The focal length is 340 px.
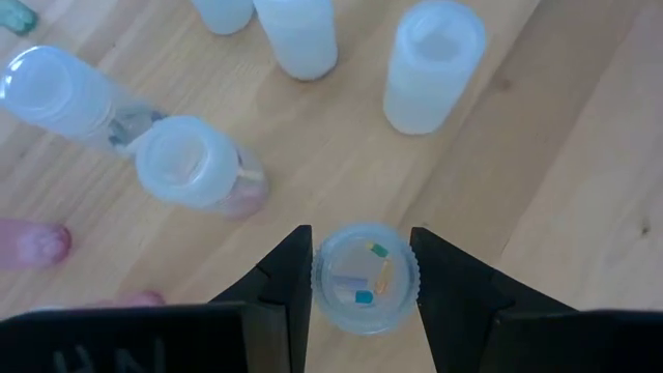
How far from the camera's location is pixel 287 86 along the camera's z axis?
0.187 metres

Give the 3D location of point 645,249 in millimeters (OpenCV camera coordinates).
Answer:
(188, 36, 200)

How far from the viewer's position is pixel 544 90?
0.221 metres

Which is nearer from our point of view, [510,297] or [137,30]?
[510,297]

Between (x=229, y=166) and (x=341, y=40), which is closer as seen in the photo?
(x=229, y=166)

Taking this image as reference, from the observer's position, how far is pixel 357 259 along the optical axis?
0.303 feet

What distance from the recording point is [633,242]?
20.1cm

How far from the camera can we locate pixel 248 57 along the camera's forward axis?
192 mm

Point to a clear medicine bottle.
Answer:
(365, 279)

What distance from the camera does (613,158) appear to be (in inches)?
8.29

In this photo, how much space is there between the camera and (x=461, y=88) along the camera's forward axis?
133mm

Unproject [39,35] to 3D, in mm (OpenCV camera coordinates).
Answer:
(-226, -118, 254)

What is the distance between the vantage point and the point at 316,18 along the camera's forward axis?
0.456 ft

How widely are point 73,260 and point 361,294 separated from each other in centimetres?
17.0

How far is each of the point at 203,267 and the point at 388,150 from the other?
0.373ft

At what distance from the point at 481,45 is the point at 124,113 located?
155mm

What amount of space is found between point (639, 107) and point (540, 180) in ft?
0.272
